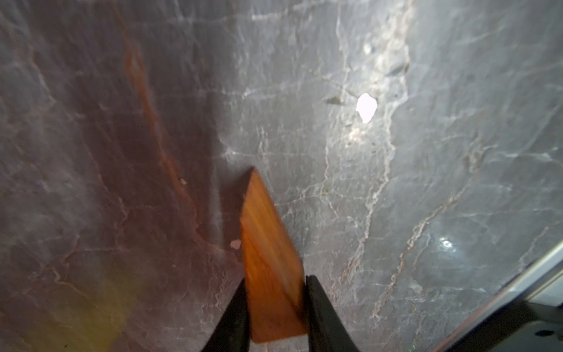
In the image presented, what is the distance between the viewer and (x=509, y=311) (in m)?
0.12

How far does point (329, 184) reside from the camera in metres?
0.08

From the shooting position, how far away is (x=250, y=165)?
7.8 cm

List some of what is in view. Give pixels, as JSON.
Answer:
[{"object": "orange wedge", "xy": [264, 238]}]

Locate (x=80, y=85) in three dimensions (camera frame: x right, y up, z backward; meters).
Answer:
(-0.066, 0.028, -0.066)

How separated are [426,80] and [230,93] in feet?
0.21

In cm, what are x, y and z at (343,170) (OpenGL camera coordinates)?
(2.5, 0.1, -7.8)

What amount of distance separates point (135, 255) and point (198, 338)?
8.3 centimetres

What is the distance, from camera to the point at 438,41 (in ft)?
0.19

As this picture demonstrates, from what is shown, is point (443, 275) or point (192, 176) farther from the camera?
point (443, 275)

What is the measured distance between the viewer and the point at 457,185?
0.08 m

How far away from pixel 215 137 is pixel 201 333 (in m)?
0.14

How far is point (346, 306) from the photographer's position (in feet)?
0.40

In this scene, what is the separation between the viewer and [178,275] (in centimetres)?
11.0

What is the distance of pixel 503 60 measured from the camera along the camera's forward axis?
0.198 feet

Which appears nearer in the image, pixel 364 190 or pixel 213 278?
pixel 364 190

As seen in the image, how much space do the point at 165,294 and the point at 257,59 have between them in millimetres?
131
